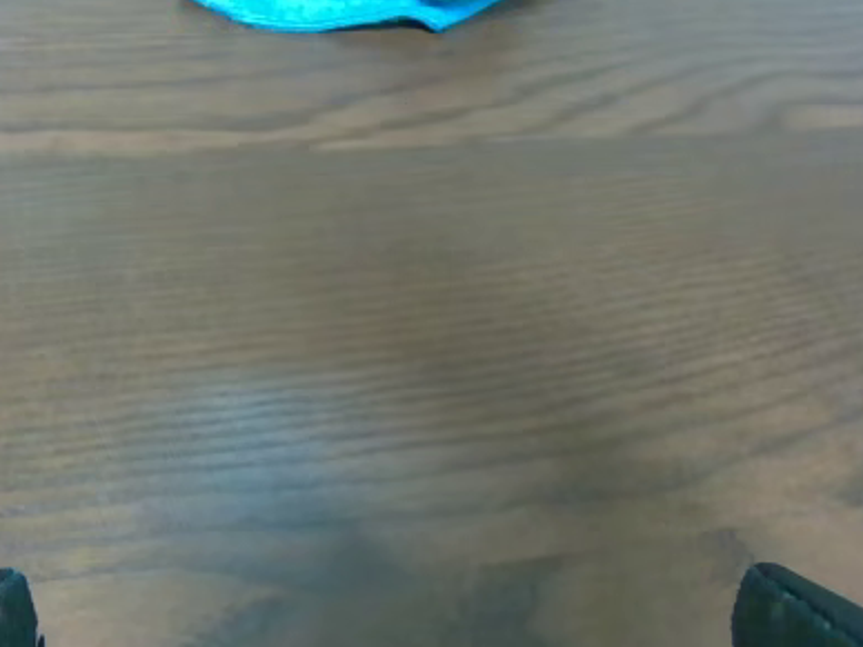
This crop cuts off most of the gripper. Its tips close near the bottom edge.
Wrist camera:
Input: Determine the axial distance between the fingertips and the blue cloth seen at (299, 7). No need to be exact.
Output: Approximately 31 cm
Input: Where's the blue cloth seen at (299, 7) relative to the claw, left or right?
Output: Left
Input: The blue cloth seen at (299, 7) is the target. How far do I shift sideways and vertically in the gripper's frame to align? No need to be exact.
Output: Left: 4 cm, up: 8 cm
